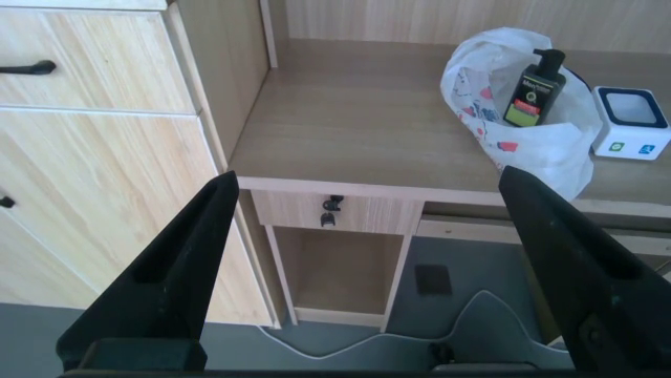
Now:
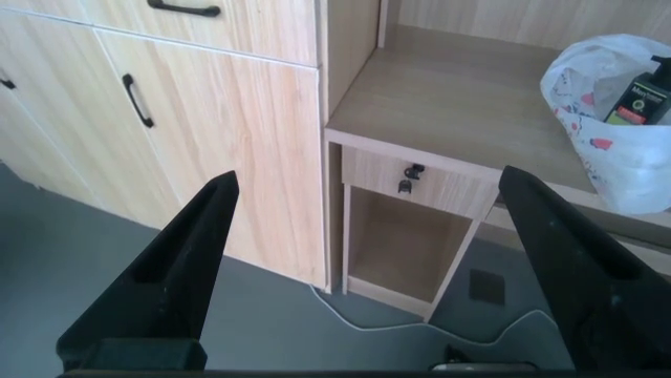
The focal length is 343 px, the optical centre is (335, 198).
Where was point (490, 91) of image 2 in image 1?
[394, 100]
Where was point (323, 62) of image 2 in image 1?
[203, 106]
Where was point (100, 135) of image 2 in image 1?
out of view
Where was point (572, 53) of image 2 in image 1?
[464, 51]
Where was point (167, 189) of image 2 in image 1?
[60, 266]
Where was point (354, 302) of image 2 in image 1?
[308, 331]
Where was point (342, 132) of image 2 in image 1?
[246, 177]
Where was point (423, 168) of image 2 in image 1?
[342, 198]
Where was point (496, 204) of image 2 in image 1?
[423, 217]
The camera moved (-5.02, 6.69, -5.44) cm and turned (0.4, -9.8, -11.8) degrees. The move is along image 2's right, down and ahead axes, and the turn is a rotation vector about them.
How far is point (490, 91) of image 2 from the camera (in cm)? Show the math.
In image 1: (394, 100)
Lens distortion: small
Without the rotation = (394, 100) rotated by (-0.4, 9.8, 11.8) degrees = (476, 119)
Disparity in y = 119 - 91 = 28 px
Pixels from centre = 119 - 198 = -79 px
Depth = (focal length × move down - pixels from centre × move ahead) / disparity = (343 × 6.69 - (-79) × (-5.44)) / 28 = (2294.67 - 429.76) / 28 = 1864.91 / 28 = 66.6 cm
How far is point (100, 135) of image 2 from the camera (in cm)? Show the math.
In image 1: out of view, so can't triangulate
Depth ≈ 85.1 cm
